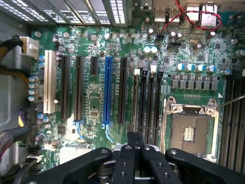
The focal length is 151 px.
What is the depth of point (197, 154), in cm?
20.9
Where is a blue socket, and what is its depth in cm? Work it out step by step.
Pixel: (107, 92)
Opposite edges: (106, 124), (109, 56)
Size in the image = √((109 - 106)² + (124 - 56)²) = 68 px
Physical size ≈ 9.1 cm
Distance from the camera = focal length × physical size / size in the image = 151 × 9.1 / 68 = 20.2 cm
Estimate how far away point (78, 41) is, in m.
0.21
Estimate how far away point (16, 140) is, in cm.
15.5
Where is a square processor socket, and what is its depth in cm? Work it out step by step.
Pixel: (190, 132)
Opposite edges: (171, 132), (206, 135)
Size in the image = √((206 - 171)² + (135 - 132)²) = 35 px
Physical size ≈ 4.9 cm
Distance from the camera = focal length × physical size / size in the image = 151 × 4.9 / 35 = 21.1 cm
